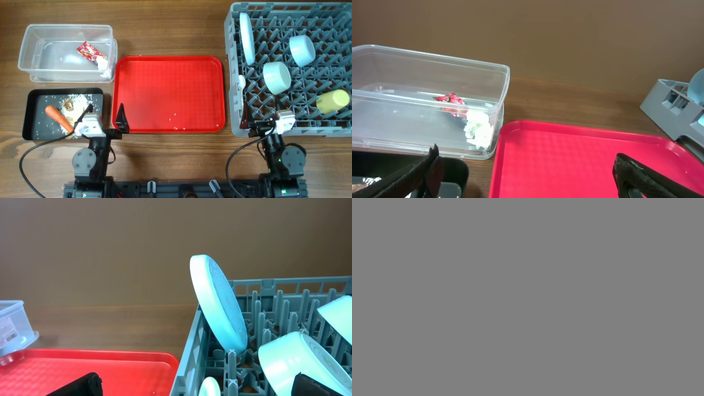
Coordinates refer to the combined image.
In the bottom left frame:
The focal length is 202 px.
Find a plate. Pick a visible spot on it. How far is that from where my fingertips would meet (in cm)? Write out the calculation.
Where the fingertips would meet: at (196, 383), depth: about 9.5 cm
Plate: at (216, 304), depth: about 26.6 cm
Ahead = object depth - fingertip depth = 26.6 - 9.5 = 17.1 cm
Right of the fingertips: about 2.7 cm
Down from the fingertips: about -4.1 cm
Total distance = sqrt(ahead^2 + right^2 + down^2) = sqrt(17.1^2 + 2.7^2 + (-4.1)^2) = 17.8 cm
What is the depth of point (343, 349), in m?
0.276
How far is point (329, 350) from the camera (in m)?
0.338
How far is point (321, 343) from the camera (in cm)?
33.9
